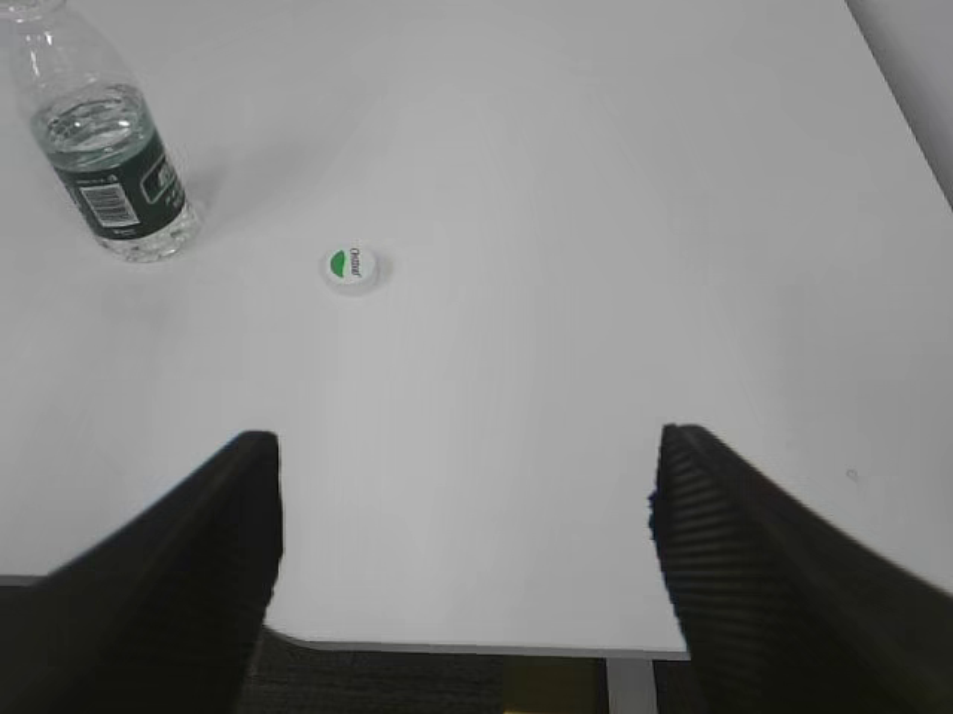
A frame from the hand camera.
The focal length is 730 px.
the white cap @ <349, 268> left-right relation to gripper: left
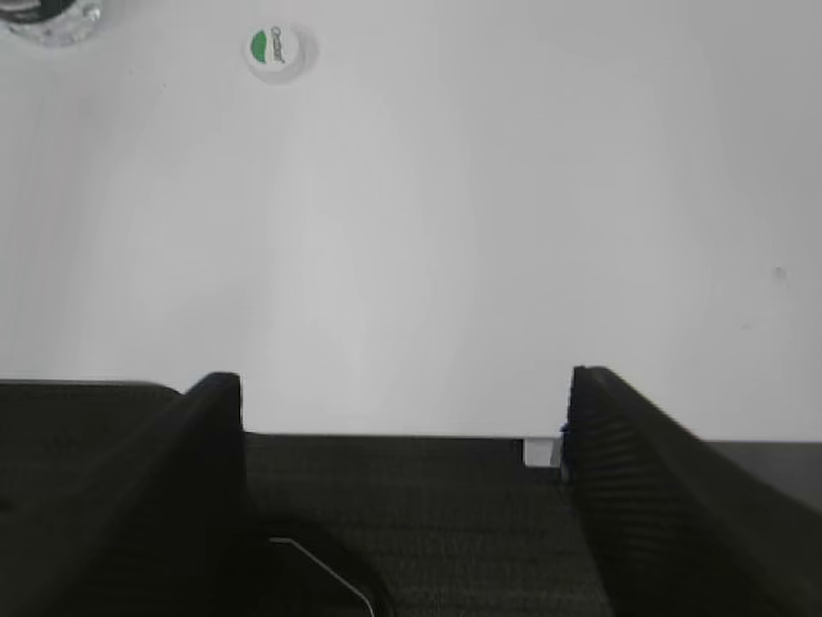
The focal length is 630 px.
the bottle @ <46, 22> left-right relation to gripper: left
